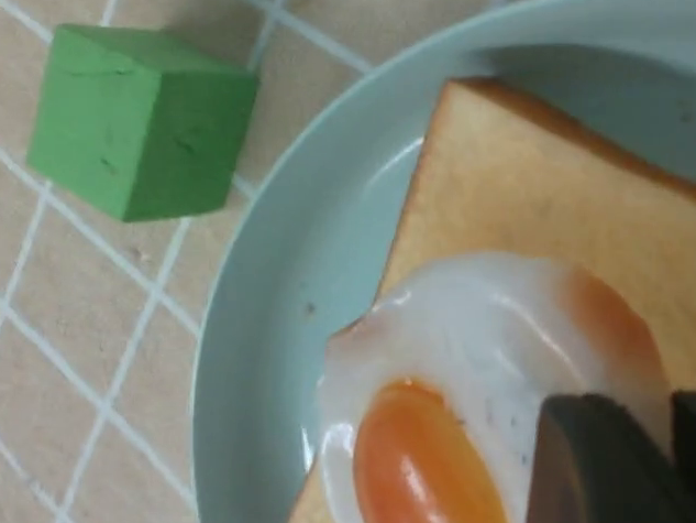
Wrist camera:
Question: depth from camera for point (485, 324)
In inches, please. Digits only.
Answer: 5.4

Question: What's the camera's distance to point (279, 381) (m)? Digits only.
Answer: 0.230

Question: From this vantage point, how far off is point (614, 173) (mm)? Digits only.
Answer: 169

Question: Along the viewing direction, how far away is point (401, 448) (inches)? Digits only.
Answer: 6.1

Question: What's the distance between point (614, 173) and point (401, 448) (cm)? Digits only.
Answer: 5.7

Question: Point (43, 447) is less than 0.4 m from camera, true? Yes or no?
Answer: yes

